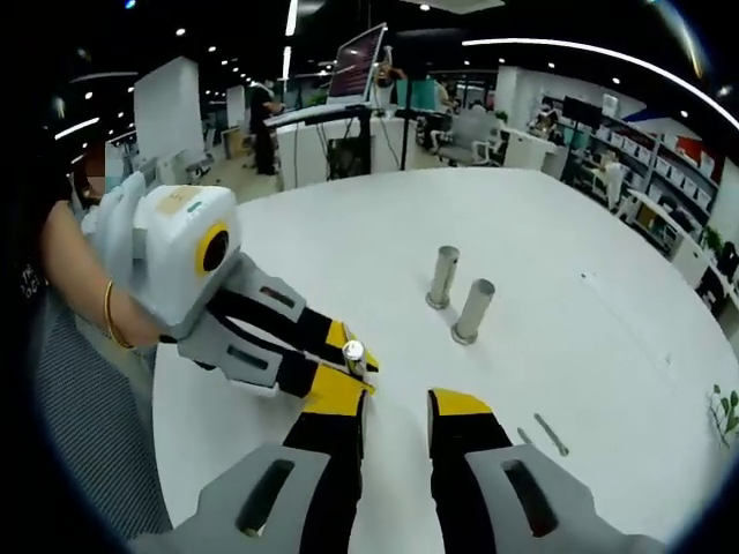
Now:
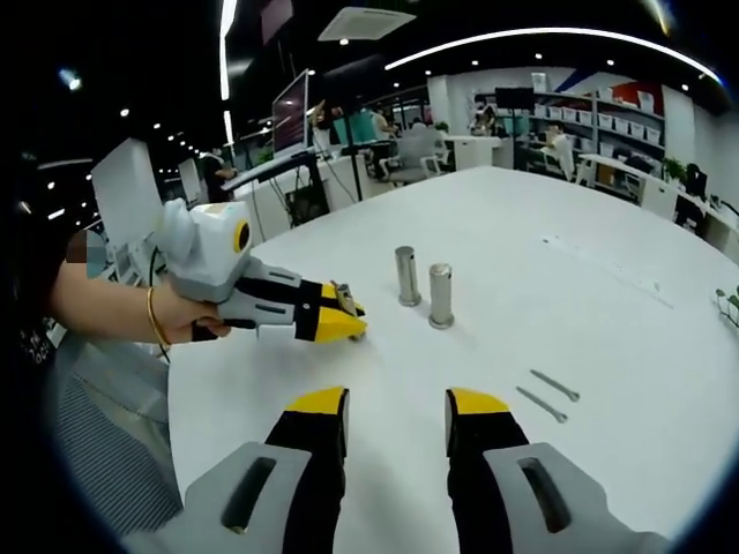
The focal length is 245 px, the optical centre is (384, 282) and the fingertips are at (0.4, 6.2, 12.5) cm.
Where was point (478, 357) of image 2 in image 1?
[491, 385]
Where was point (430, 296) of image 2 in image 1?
[462, 309]
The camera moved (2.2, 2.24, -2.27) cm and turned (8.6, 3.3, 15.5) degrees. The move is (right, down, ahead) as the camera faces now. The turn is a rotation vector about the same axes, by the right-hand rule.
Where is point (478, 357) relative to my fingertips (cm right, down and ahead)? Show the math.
In image 1: (491, 385)
Lens distortion: too large to triangulate
Estimated depth ≈ 19.8 cm
Right of the camera ≈ 8.3 cm
Down from the camera ≈ 6.6 cm
Offset = (right, down, depth) − fingertips = (8.3, 6.6, 19.8) − (0.4, 6.2, 12.5) = (7.9, 0.4, 7.3) cm
Is that point where the fingertips would close? no
